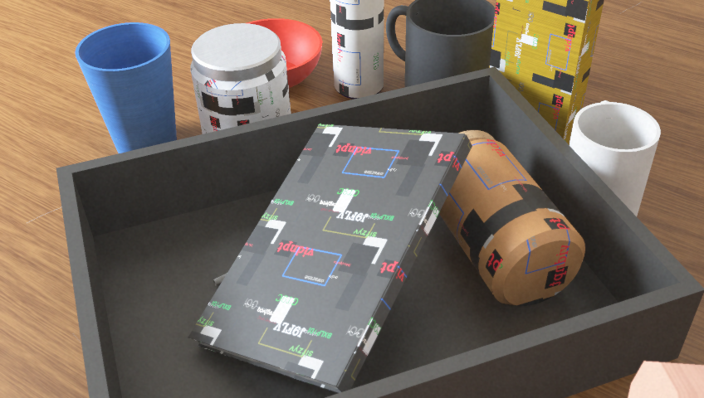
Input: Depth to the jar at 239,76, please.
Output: 28.2 inches
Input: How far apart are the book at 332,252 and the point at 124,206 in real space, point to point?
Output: 8.4 inches
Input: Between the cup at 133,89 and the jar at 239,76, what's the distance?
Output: 3.7 inches
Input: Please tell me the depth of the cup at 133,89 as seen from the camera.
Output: 28.1 inches
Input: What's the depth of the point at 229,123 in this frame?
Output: 29.4 inches
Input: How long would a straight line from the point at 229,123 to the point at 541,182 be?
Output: 11.3 inches
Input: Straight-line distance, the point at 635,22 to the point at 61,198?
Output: 26.9 inches
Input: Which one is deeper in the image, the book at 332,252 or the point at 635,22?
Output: the point at 635,22
